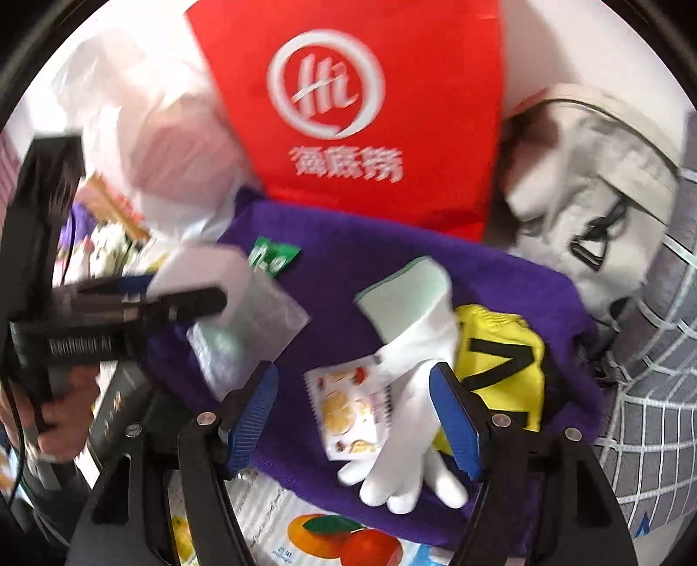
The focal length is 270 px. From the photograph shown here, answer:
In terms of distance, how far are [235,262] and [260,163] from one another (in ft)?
0.444

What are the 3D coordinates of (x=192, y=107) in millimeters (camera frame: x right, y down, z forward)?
(-195, -229, 219)

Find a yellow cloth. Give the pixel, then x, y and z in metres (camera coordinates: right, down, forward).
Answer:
(505, 370), at (0.098, 0.048, 0.149)

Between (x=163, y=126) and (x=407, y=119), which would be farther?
(x=163, y=126)

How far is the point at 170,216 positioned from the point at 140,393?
0.204 meters

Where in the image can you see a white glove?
[410,392]

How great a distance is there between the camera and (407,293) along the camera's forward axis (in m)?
0.193

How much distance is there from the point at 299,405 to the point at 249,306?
0.098 metres

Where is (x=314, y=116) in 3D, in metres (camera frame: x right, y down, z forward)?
(-0.029, -0.131, 0.162)

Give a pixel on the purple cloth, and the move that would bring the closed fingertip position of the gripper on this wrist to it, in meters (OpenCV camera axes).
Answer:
[349,270], offset (-0.006, -0.059, 0.107)

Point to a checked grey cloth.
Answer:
(654, 392)

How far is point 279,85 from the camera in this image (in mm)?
145

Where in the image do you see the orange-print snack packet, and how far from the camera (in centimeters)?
(351, 412), 15.0 centimeters

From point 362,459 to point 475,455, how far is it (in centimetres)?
9.6

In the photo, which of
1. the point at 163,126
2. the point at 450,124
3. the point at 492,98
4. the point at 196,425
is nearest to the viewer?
the point at 196,425

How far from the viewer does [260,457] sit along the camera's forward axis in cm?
13.8

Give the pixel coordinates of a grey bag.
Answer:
(588, 196)

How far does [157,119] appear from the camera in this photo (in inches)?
6.81

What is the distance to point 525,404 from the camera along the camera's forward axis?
13.2 centimetres

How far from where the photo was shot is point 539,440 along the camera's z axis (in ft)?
0.201

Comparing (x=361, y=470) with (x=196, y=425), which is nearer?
(x=196, y=425)

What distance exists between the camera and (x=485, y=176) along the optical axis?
15.3 cm

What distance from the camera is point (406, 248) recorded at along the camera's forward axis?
0.217m
